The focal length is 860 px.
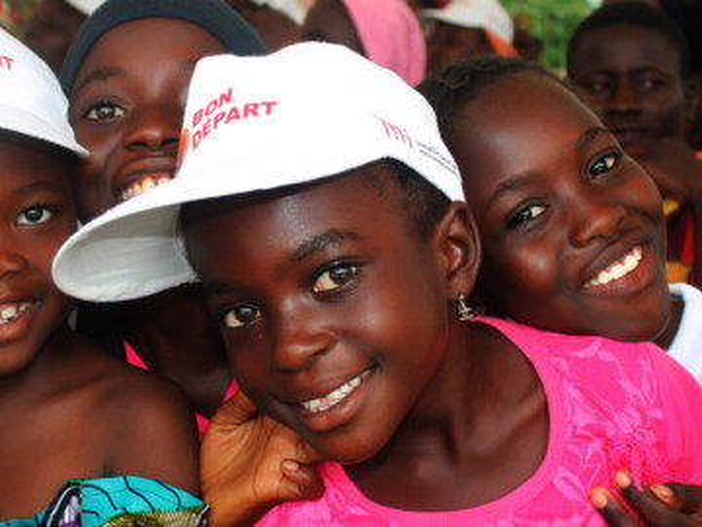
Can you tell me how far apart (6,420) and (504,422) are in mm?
980

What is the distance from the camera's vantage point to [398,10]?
3.31 meters

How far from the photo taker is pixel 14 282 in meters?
1.56

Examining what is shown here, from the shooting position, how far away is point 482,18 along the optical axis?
3.86 metres

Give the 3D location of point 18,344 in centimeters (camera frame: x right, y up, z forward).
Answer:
(-63, -15, 159)

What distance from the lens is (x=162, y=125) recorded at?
5.57ft

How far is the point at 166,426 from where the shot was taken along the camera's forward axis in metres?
1.59

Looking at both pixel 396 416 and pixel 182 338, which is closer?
pixel 396 416

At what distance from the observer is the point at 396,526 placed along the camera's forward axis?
4.46 ft

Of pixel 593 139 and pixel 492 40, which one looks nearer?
pixel 593 139

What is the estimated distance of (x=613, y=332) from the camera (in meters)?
1.59

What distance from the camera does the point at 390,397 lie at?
1261 mm

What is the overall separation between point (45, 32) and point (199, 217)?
2035 millimetres

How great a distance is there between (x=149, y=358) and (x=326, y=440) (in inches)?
32.3

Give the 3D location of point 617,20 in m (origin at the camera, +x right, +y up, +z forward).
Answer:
(0.88, 0.80, 2.88)

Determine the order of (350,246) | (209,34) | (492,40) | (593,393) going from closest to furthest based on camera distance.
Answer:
(350,246)
(593,393)
(209,34)
(492,40)

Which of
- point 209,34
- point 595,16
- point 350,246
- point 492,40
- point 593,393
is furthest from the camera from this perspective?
point 492,40

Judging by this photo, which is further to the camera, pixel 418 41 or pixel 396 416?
pixel 418 41

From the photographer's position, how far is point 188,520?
4.78 feet

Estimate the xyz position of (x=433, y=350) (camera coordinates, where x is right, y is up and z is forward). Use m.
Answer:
(0.12, -0.13, 1.30)

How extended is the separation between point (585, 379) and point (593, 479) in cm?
17

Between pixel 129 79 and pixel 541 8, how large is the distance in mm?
10549

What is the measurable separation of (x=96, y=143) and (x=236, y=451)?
0.68 metres
